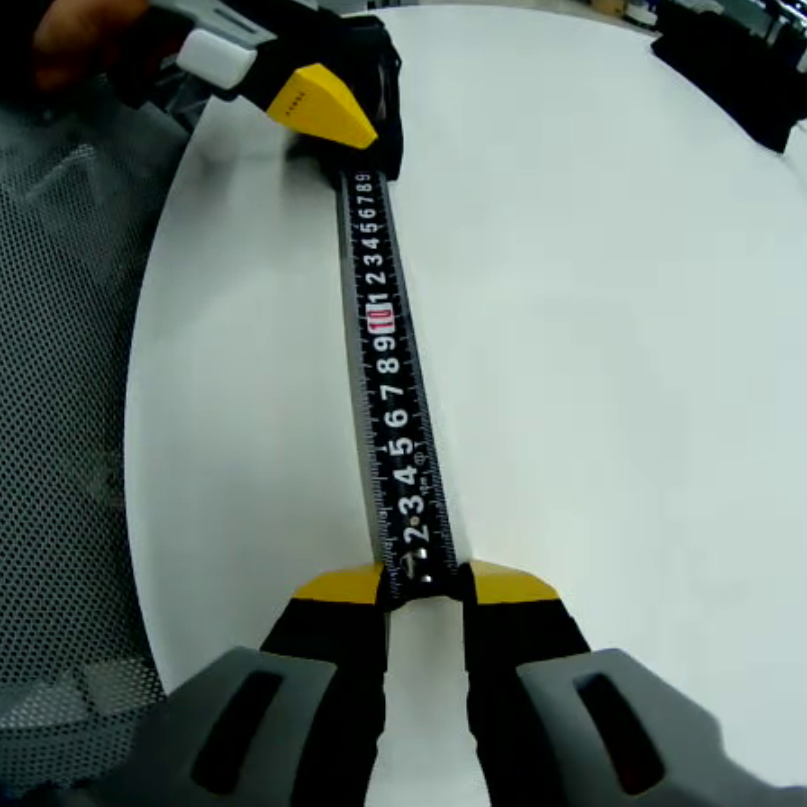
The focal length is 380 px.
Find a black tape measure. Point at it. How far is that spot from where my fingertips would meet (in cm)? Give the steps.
Where the fingertips would meet: pixel (426, 560), depth ≈ 12.5 cm
Black tape measure: pixel (413, 532), depth ≈ 11.7 cm
Ahead = object depth - fingertip depth = 11.7 - 12.5 = -0.8 cm
Right of the fingertips ≈ -0.5 cm
Down from the fingertips ≈ -1.4 cm
Straight-line distance = √(ahead² + right² + down²) = √((-0.8)² + (-0.5)² + (-1.4)²) = 1.7 cm
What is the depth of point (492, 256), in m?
0.166
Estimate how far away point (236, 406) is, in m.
0.146
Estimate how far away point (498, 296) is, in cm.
15.9
